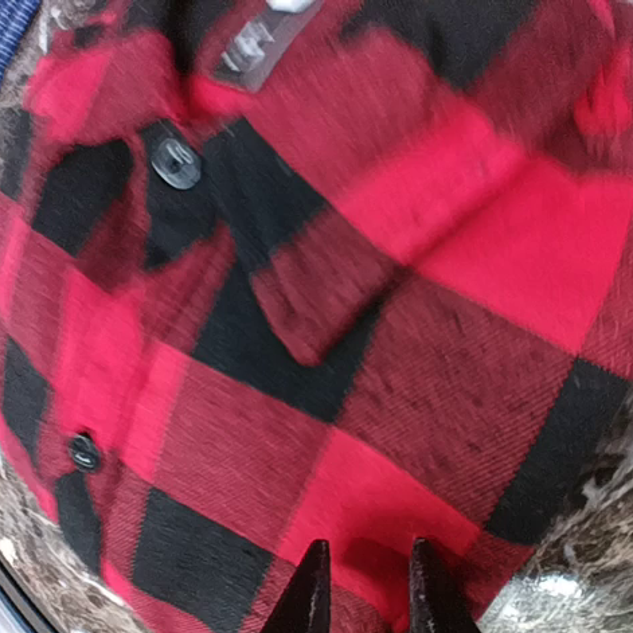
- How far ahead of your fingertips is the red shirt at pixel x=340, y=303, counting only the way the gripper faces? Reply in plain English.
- Projected onto the approach axis, the distance from the fingertips to the red shirt at pixel x=340, y=303 comes to 0.023 m.
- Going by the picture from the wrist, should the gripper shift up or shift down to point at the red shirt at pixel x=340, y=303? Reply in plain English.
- Seen from the hand camera, aiming at the red shirt at pixel x=340, y=303 calls for a shift up.
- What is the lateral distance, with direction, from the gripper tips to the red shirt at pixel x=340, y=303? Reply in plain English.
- The horizontal offset in the image from the tool tip to the red shirt at pixel x=340, y=303 is 0.006 m left.
